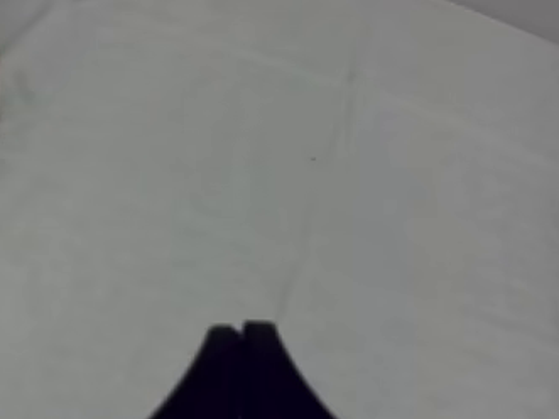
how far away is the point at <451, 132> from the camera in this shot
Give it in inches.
18.0 in
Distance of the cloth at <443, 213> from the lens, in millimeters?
398 mm
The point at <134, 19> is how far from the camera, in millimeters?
463 mm
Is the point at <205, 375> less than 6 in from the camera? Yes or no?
yes
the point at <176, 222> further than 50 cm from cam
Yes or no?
no
